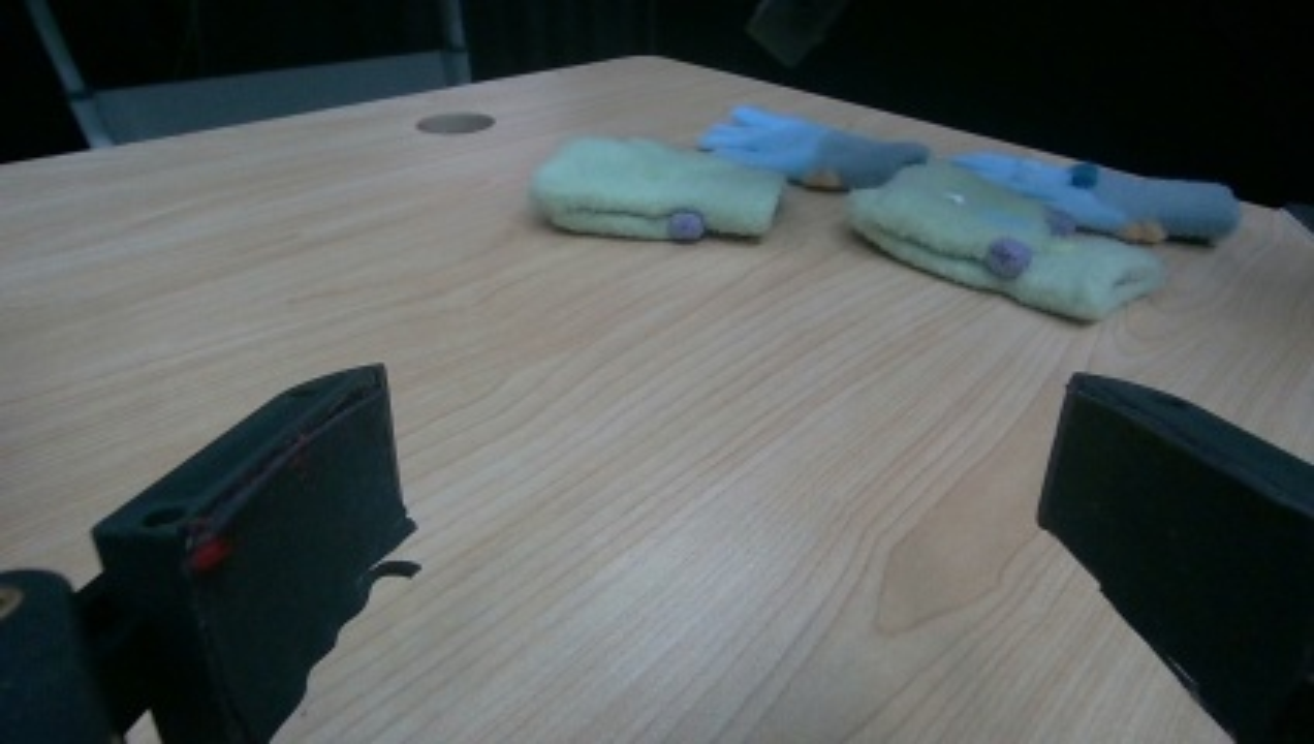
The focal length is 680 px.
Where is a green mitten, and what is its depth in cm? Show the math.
Location: (661, 187)
Edge pixels: (531, 179), (778, 200)
Size in the image = sqrt((778 - 531)^2 + (200 - 179)^2) = 248 px
True size: about 10.8 cm
Depth = focal length * true size / size in the image = 680 * 10.8 / 248 = 29.6 cm
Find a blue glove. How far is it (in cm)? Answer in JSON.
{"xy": [1120, 203], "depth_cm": 32.1}
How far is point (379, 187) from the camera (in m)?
0.34
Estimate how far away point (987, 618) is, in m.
0.15
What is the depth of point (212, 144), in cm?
39.7
